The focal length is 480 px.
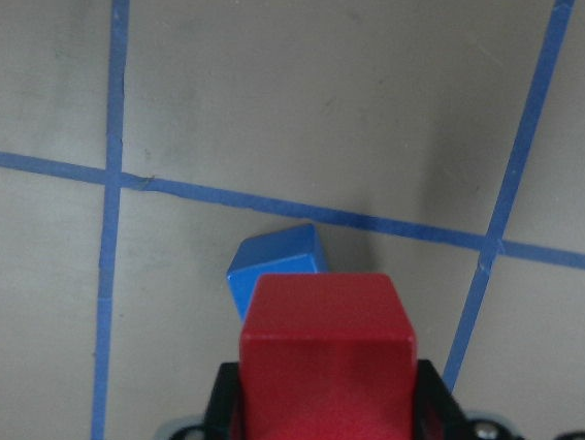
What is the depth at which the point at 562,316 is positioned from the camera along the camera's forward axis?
0.308 metres

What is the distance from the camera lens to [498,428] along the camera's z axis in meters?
0.110

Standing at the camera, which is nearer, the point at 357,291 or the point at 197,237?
the point at 357,291

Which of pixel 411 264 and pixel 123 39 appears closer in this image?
pixel 123 39

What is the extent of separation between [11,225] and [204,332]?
0.144 metres

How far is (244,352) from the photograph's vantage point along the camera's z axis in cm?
13.3

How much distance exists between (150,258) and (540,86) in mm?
255

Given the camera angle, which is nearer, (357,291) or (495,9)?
(357,291)

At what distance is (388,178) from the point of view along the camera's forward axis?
28.7 cm

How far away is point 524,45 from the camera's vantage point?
0.854 feet

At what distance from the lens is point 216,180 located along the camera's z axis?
0.965 ft

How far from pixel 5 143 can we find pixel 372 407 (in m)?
0.276

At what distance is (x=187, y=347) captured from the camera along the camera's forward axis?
33.2 centimetres

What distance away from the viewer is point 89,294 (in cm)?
32.4

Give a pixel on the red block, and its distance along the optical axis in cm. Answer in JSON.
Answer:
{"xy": [328, 353], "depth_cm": 13.1}

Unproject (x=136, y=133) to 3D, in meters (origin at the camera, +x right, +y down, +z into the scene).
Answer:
(-0.094, -0.052, 0.288)

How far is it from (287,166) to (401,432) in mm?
182

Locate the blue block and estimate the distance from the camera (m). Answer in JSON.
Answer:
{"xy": [275, 264], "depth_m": 0.255}

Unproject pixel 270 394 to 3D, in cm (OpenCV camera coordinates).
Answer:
(-0.6, 4.8, 13.4)
